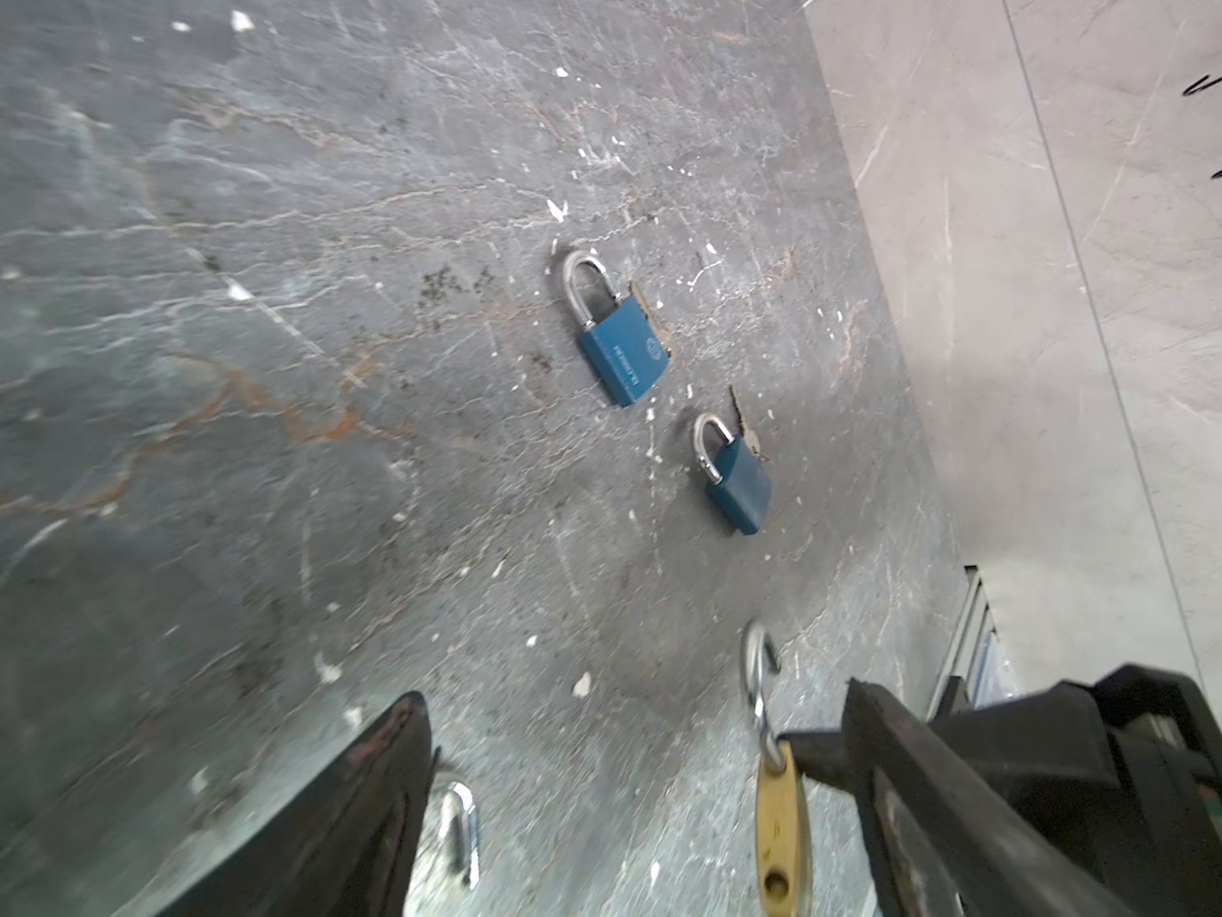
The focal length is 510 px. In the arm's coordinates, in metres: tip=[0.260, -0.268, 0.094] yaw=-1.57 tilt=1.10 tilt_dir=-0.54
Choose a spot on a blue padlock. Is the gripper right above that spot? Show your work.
Blue padlock: at (622, 345)
Going straight down, the gripper lands at: (437, 711)
Offset right in the picture: about 0.052 m
Offset up in the picture: about 0.129 m
Picture right, in the arm's axes = (cos(yaw), sin(yaw)) = (cos(-1.57), sin(-1.57)) = (0.001, -1.000)
Picture up, in the arm's axes = (-sin(yaw), cos(yaw)) = (1.000, 0.001)
Move = offset right * picture right + offset up * picture up = 0.052 * (0.001, -1.000) + 0.129 * (1.000, 0.001) = (0.129, -0.052) m
Goal = tip + move = (0.260, -0.268) + (0.129, -0.052) = (0.389, -0.320) m
Distance to move = sqrt(0.129^2 + (-0.052)^2) = 0.139 m
Lined up (within 0.02 m)? 0.139 >= 0.02, so no
